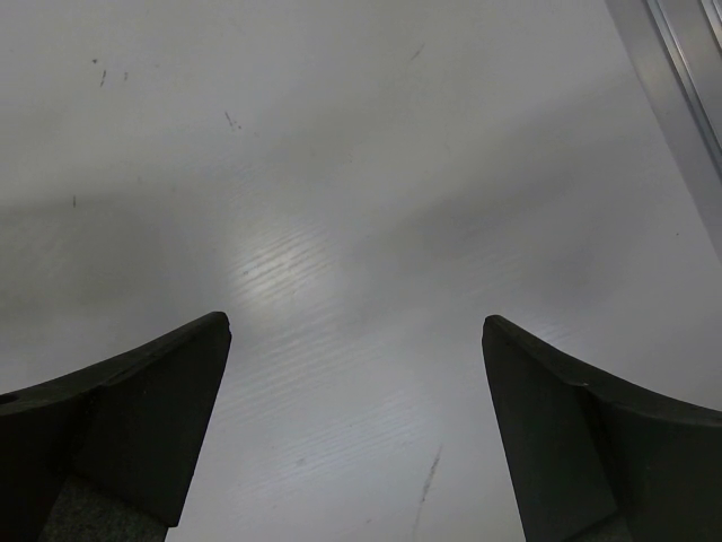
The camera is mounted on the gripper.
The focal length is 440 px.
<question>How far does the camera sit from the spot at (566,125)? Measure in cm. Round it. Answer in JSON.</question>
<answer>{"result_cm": 27}</answer>
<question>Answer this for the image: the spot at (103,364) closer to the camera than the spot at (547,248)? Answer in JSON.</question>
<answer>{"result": true}</answer>
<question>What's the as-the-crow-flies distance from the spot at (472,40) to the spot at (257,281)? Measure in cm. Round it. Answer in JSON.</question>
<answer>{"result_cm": 20}</answer>
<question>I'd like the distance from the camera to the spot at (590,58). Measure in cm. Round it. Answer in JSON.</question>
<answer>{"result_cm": 26}</answer>
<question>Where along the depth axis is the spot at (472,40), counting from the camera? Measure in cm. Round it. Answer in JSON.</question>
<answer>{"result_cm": 26}</answer>
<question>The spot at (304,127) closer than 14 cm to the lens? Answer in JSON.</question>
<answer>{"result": false}</answer>
